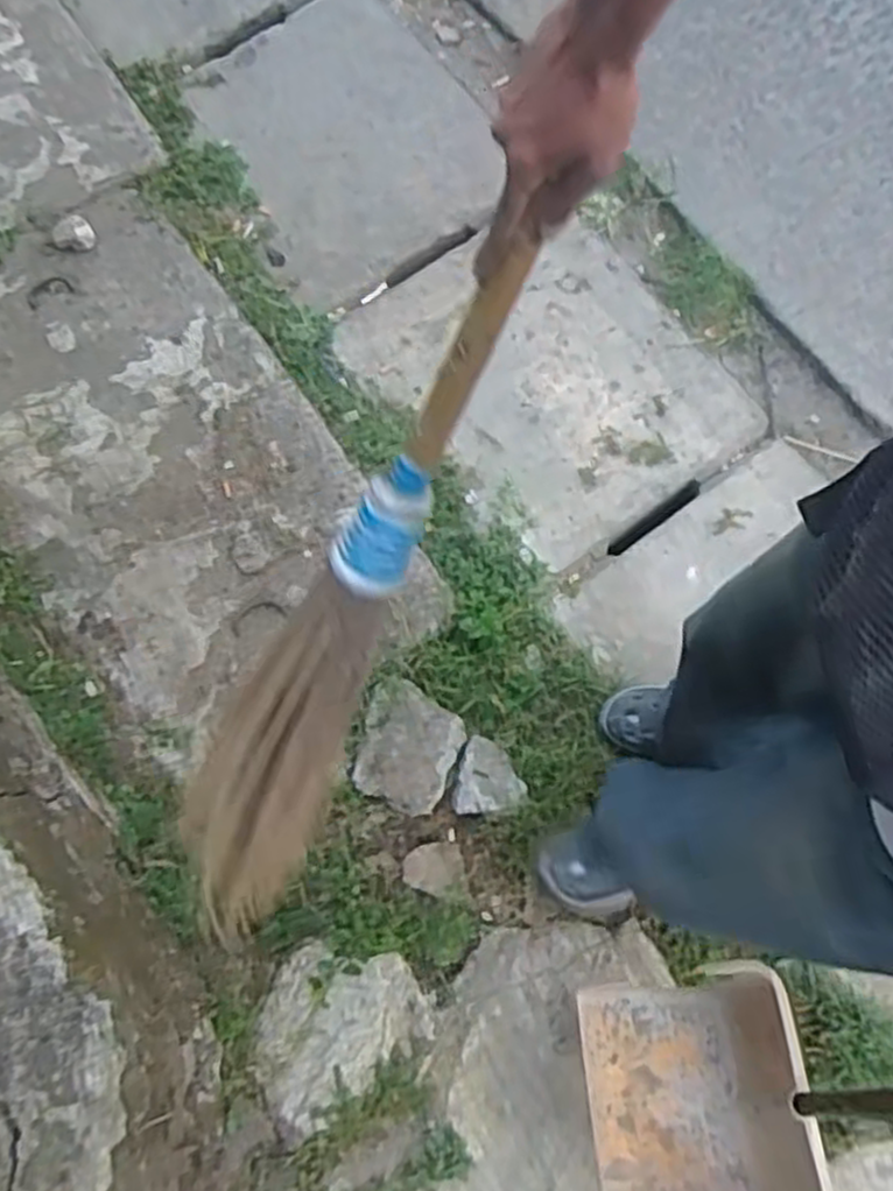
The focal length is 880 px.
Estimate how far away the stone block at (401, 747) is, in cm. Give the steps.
Edges: (412, 683), (365, 796)
Real size ≈ 17.0 cm
Size in pixels = √((412 − 365)² + (796 − 683)²) = 122 px
Distance = focal length × real size ÷ size in pixels = 880 × 17.0 ÷ 122 = 122.6 cm
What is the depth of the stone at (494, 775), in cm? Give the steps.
Edges: (482, 736), (482, 816)
Real size ≈ 11.0 cm
Size in pixels = 816 − 736 = 80 px
Distance = focal length × real size ÷ size in pixels = 880 × 11.0 ÷ 80 = 121.0 cm
